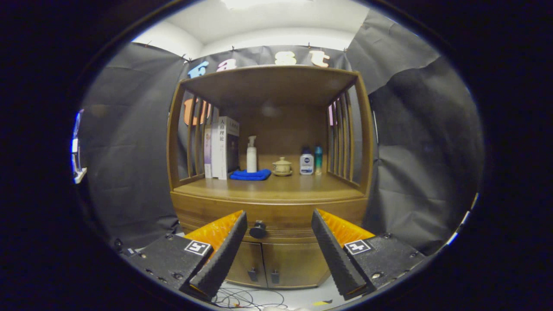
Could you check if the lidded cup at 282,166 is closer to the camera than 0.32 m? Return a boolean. false
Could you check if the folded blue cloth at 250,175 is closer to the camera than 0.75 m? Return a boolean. true
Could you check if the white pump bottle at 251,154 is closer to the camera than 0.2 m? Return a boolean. false
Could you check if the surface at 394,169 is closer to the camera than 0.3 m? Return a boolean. false
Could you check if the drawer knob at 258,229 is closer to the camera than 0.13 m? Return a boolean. false
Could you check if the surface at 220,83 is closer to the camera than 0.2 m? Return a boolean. false
